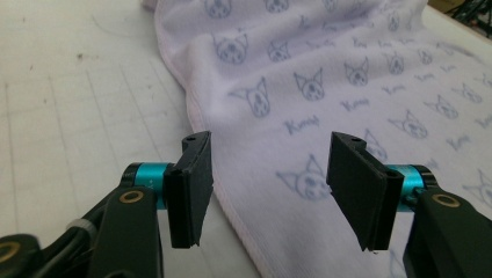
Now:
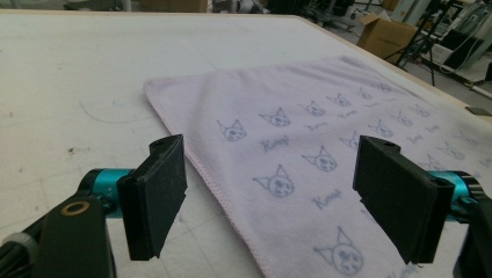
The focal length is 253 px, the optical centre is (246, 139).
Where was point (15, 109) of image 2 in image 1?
[27, 15]
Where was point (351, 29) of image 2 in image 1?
out of view
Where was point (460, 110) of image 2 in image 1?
out of view
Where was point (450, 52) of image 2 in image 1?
out of view
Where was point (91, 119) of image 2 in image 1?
[101, 31]
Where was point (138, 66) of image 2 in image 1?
out of view
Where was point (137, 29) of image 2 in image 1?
out of view
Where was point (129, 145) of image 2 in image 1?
[137, 57]
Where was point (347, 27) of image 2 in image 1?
out of view
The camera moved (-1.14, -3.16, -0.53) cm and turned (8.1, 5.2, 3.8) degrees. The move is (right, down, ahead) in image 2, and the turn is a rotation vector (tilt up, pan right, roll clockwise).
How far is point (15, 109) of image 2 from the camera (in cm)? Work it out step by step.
Match in image 1: (27, 15)
Lens distortion: small
With the camera's turn undone = (27, 15) rotated by (-8.1, -5.2, -3.8) degrees = (-10, 64)
Disparity in y = 64 - 109 = -45 px
Pixels from centre = 64 - 139 = -75 px
Depth = (focal length * move down - pixels from centre * move ahead) / disparity = (253 * (-3.16) - (-75) * (-0.53)) / (-45) = (-799.48 - 39.75) / (-45) = -839.23 / (-45) = 18.6 cm
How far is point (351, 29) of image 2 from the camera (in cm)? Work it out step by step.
Match in image 1: out of view, so can't triangulate
Depth by eye: about 326.2 cm
